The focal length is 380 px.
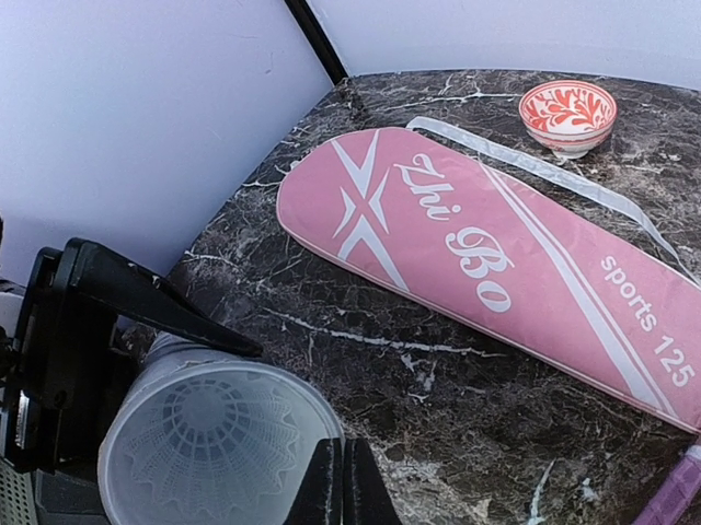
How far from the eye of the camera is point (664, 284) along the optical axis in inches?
9.06

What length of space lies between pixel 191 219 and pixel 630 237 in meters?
0.671

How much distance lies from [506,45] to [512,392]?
21.74 inches

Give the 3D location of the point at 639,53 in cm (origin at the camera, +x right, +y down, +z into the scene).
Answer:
(44.2, -31.2, 37.1)

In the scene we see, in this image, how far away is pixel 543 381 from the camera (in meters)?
0.256

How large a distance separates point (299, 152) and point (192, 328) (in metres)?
0.554

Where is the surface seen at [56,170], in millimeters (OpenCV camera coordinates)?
(-445, -147, 461)

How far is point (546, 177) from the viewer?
36.5cm

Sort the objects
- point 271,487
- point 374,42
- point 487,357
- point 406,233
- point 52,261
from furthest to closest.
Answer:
1. point 374,42
2. point 406,233
3. point 487,357
4. point 52,261
5. point 271,487

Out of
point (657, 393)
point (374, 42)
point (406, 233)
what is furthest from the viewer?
point (374, 42)

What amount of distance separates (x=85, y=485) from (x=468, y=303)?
1.000 ft

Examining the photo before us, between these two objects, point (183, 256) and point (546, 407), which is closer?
point (546, 407)

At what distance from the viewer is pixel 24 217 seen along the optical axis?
439 mm

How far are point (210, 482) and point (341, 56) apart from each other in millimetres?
861

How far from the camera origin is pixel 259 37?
65.6 centimetres

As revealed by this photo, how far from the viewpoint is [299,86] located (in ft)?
2.498

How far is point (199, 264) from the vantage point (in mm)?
573

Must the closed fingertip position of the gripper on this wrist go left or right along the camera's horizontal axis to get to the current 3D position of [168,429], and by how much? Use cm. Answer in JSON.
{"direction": "left", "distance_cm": 5.5}

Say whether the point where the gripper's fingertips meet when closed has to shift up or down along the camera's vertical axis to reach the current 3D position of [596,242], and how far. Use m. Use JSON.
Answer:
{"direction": "up", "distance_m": 0.071}

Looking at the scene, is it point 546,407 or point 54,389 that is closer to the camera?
point 54,389

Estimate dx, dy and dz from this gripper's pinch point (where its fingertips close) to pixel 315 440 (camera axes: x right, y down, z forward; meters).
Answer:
(-0.007, -0.003, 0.004)

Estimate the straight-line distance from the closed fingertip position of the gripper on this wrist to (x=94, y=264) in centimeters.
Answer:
11.3

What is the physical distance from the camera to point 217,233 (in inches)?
23.66

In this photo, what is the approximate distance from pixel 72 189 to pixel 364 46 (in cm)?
62.8

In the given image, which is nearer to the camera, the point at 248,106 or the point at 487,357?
the point at 487,357

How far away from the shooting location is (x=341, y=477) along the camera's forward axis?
0.074 m

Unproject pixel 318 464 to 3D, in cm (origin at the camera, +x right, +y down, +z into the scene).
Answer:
(-0.5, 4.6, 7.8)
